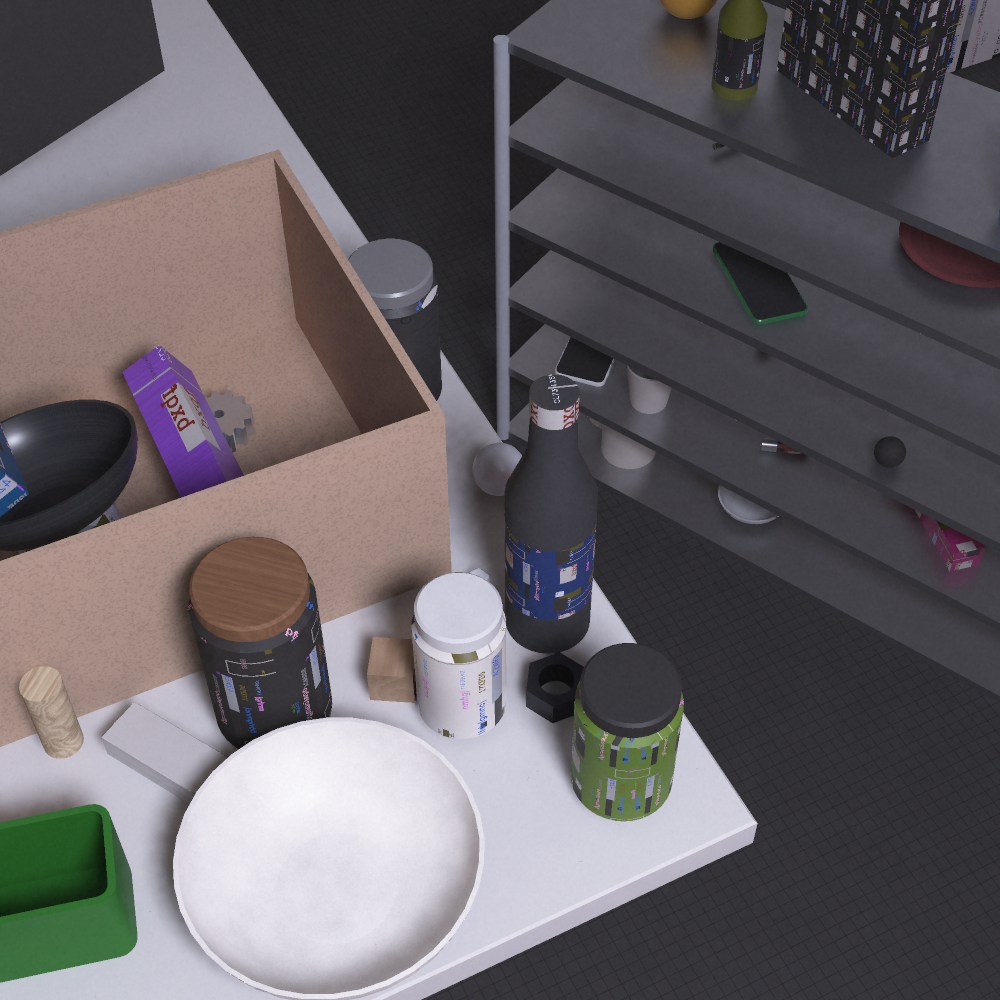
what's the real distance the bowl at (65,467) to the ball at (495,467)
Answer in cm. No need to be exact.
I get 31 centimetres.
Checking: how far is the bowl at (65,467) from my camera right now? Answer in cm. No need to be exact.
That's 113 centimetres.
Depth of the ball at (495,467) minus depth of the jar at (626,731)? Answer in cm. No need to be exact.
Depth difference is 23 centimetres.
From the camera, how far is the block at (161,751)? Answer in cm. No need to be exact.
Depth: 105 centimetres.
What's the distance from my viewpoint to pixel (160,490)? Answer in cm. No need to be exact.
That's 122 centimetres.
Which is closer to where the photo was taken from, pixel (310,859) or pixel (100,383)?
That would be pixel (310,859).
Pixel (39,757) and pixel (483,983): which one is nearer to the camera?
Pixel (39,757), I think.
